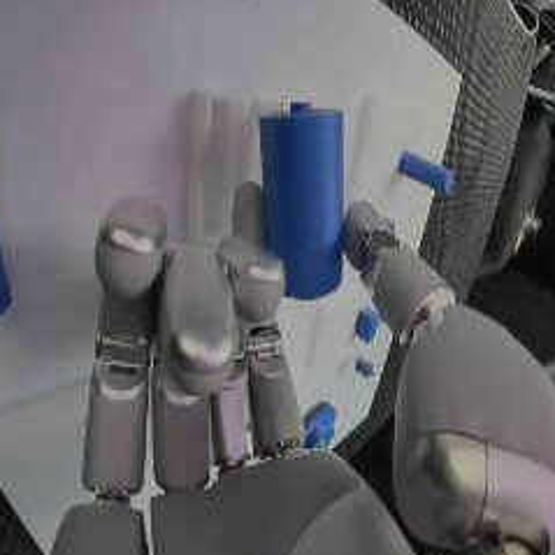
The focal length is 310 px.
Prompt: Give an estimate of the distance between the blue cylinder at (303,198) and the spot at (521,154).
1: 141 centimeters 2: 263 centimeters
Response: 1

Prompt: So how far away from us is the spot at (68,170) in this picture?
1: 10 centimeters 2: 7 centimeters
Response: 1

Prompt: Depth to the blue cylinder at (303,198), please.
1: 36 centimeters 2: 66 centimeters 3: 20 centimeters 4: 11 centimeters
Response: 4

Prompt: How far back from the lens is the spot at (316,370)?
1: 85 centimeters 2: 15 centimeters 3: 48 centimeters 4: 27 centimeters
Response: 4

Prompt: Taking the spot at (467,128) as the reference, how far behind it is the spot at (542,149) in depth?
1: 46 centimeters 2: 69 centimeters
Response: 2

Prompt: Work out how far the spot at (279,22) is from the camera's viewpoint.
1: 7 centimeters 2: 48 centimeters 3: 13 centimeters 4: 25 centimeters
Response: 3

